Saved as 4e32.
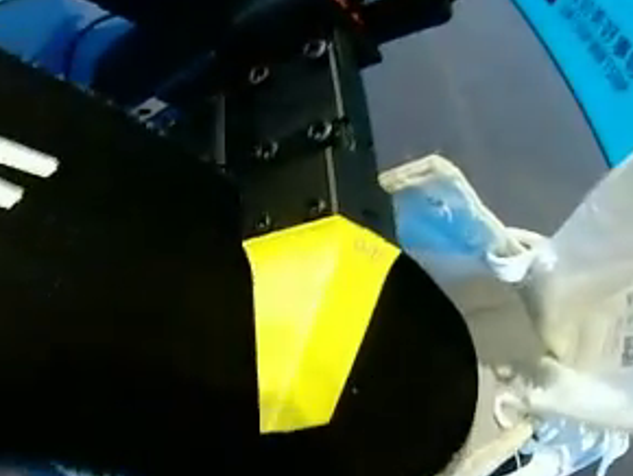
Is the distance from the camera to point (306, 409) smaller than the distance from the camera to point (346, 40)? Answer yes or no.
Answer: yes
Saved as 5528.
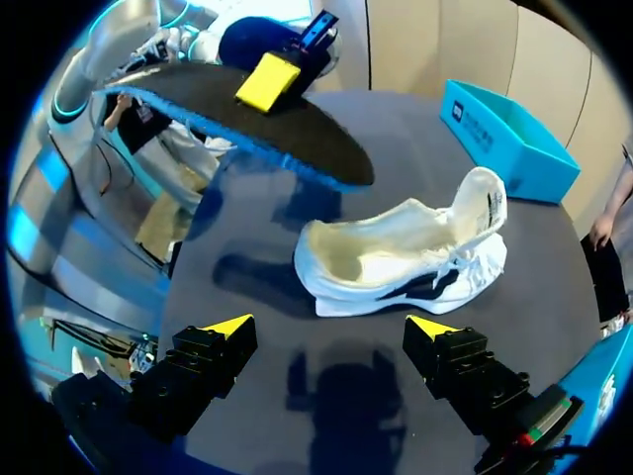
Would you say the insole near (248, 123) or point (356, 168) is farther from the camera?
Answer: point (356, 168)
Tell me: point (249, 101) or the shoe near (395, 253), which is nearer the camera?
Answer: point (249, 101)
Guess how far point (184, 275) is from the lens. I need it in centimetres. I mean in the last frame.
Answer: 30.1 centimeters
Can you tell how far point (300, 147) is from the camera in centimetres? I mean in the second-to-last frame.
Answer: 9.0 centimeters
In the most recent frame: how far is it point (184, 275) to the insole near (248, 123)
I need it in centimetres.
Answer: 33.2 centimeters
